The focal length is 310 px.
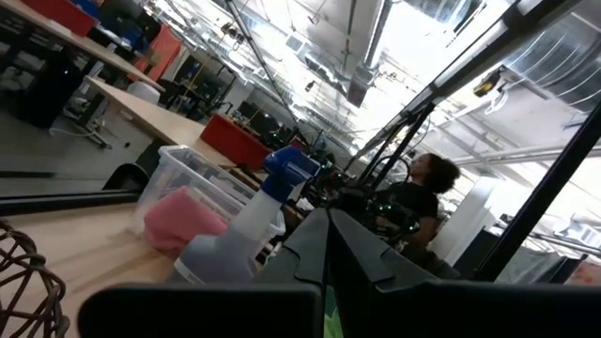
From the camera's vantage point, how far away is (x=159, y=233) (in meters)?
0.519

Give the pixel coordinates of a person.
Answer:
(427, 178)

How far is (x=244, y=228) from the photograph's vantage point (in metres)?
0.330

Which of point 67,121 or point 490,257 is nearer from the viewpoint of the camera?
point 490,257

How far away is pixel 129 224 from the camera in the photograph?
0.517 metres

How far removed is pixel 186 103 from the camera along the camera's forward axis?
17.650ft

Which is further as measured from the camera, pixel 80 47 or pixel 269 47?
pixel 269 47

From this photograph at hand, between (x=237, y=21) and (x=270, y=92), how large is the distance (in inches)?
53.29

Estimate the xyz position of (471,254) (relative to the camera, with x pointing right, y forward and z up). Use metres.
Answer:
(1.972, 3.513, -0.969)

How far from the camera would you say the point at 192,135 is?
2.022 meters

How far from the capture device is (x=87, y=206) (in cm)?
49.7

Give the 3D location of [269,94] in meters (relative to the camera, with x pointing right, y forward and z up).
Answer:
(-0.599, 5.463, 1.388)

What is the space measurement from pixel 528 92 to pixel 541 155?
3.035ft

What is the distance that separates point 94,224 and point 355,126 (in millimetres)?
5077

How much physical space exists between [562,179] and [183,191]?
87.0cm

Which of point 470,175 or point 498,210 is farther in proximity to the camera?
point 470,175

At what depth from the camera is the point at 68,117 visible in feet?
11.132

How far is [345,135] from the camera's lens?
5319 mm
